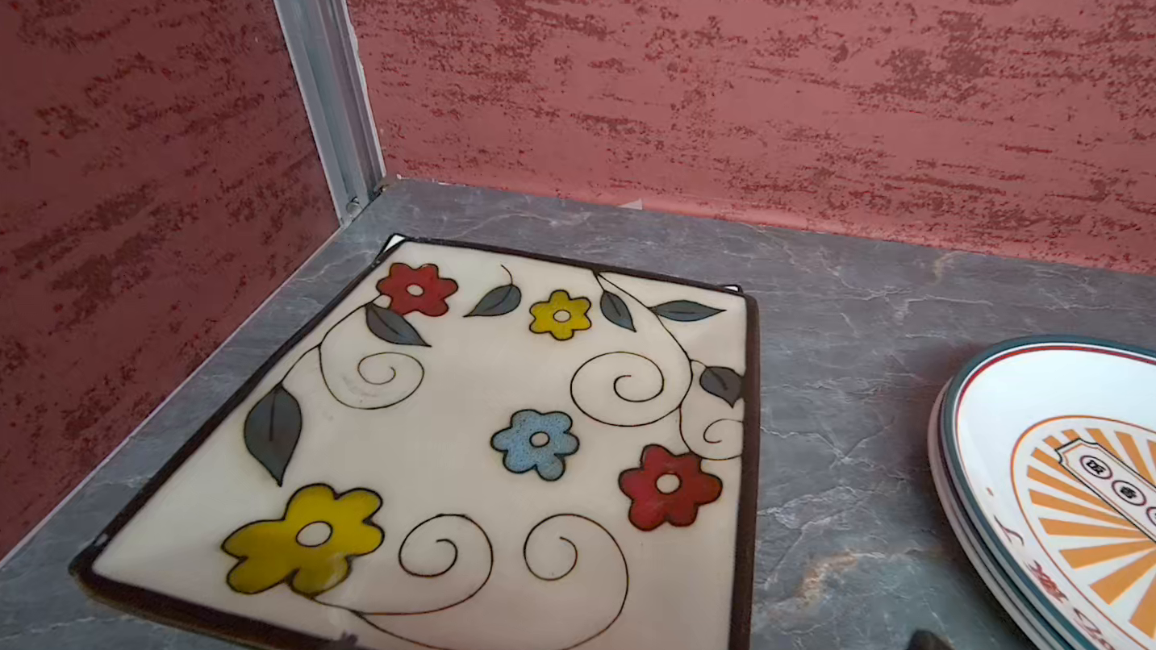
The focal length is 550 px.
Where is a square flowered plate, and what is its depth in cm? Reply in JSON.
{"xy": [467, 487], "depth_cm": 21.1}
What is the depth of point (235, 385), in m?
0.271
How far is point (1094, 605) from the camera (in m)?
0.199
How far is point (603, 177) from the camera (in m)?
0.452
